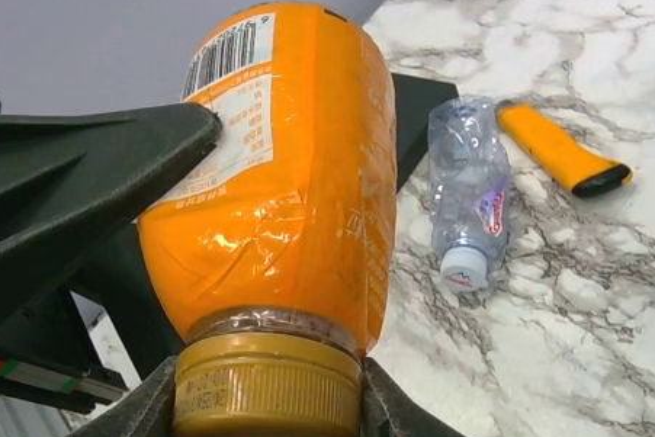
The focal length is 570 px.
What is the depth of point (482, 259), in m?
0.406
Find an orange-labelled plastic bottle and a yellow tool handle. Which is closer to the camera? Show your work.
Orange-labelled plastic bottle: at (269, 248), depth: about 11.5 cm
Yellow tool handle: at (584, 173), depth: about 41.1 cm
Depths: 11.5 < 41.1
Closer: orange-labelled plastic bottle
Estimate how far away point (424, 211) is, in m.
0.490
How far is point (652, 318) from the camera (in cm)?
36.7
